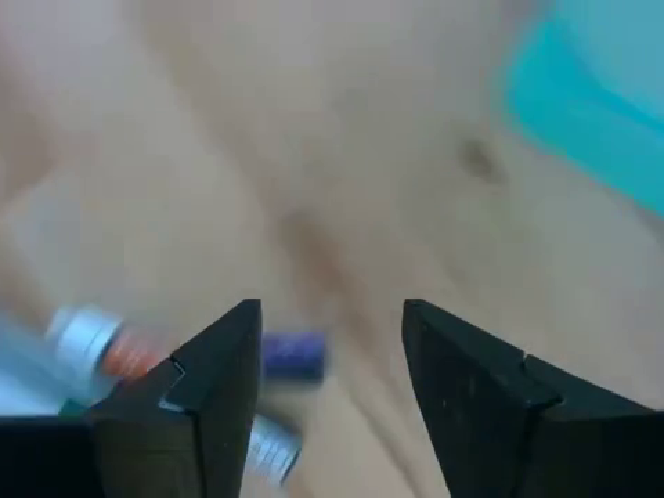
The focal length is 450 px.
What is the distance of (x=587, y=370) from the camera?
0.540 feet

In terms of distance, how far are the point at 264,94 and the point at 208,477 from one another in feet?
0.437

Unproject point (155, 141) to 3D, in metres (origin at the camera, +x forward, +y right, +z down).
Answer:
(0.165, -0.066, -0.040)

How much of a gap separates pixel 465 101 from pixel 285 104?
0.205ft

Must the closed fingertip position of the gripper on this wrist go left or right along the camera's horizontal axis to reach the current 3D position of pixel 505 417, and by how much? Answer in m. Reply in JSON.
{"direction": "right", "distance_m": 0.023}

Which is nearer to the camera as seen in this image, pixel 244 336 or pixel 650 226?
pixel 244 336

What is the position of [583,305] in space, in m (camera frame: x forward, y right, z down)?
(0.162, 0.087, 0.019)

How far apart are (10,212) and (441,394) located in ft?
0.576

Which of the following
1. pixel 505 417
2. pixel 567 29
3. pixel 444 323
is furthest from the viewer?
pixel 567 29

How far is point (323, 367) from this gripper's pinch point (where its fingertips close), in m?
0.063

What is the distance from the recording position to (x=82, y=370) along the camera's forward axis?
0.150 meters

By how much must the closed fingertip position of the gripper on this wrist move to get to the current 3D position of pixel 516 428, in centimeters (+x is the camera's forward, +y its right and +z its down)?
(-4.3, 2.4, 0.8)

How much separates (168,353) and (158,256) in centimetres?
3.7

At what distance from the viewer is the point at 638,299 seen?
6.35 inches

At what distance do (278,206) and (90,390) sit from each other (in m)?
0.090

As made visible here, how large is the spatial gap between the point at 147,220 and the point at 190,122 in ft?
0.133

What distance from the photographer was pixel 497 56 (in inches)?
6.15

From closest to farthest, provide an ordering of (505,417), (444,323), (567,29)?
(505,417), (444,323), (567,29)

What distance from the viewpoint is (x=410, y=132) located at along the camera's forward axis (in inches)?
6.30

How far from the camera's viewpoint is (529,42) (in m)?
0.155

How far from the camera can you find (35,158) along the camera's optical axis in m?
0.168

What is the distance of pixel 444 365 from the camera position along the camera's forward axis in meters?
0.089

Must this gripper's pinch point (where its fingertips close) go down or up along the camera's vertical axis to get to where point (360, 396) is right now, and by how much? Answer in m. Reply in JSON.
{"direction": "down", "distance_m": 0.037}

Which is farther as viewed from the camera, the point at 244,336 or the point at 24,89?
the point at 24,89

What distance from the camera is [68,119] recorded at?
0.545 ft

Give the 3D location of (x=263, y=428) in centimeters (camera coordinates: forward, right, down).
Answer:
(15.8, -2.4, 6.3)
